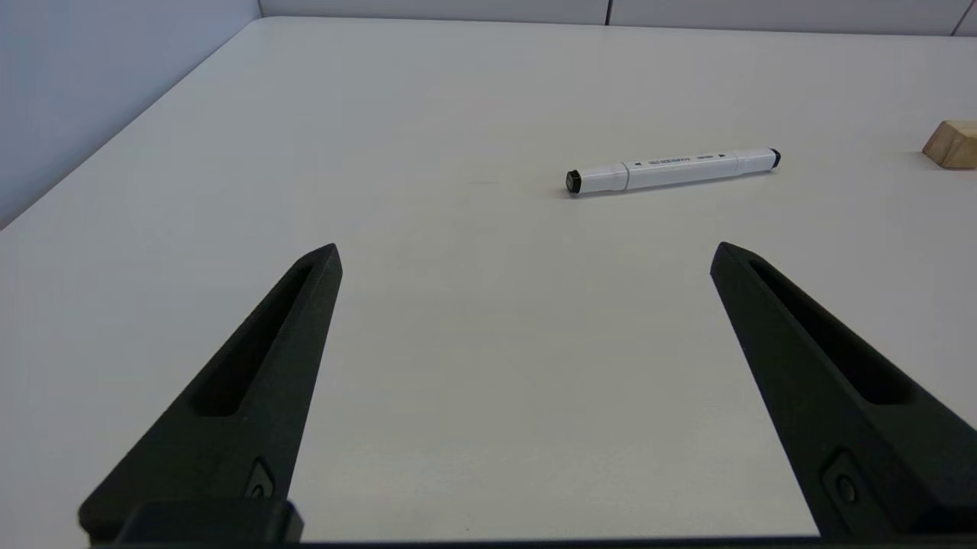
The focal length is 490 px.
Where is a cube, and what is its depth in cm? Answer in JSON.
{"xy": [950, 142], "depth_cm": 34.0}
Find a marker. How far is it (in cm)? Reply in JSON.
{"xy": [671, 170], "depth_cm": 31.3}
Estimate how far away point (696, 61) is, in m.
0.495
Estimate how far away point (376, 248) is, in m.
0.267
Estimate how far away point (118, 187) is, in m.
0.304
